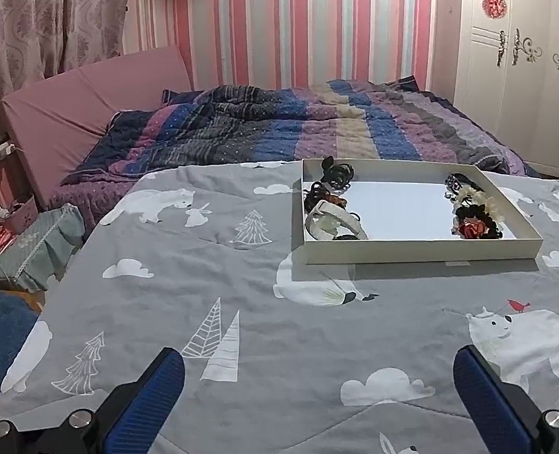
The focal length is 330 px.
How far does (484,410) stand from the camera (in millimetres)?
73

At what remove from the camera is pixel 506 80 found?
1905mm

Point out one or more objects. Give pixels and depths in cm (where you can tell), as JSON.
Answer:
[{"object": "white band", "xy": [325, 210]}, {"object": "pink headboard cushion", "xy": [88, 100], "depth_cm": 152.8}, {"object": "shallow white tray", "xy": [424, 252], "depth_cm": 36.2}, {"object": "grey bear-print quilt", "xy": [296, 426], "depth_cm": 22.1}]

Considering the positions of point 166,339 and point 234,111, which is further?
point 234,111

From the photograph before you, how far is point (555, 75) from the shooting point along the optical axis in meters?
1.75

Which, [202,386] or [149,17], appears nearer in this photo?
[202,386]

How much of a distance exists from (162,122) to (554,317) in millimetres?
1728

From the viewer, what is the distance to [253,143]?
4.506 ft

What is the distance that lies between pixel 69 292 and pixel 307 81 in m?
2.83

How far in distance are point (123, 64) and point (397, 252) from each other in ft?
7.35

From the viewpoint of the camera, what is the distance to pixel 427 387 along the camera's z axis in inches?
9.22

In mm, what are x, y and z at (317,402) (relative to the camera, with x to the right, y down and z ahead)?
(29, 140, 237)

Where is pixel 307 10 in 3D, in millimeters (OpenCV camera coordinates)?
(181, -1875, 2396)

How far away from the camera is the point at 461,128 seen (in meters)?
1.51

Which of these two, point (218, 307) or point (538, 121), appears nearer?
point (218, 307)

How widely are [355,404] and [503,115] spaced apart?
8.882 ft

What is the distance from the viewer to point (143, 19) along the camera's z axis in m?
2.10

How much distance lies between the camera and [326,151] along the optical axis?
4.119ft
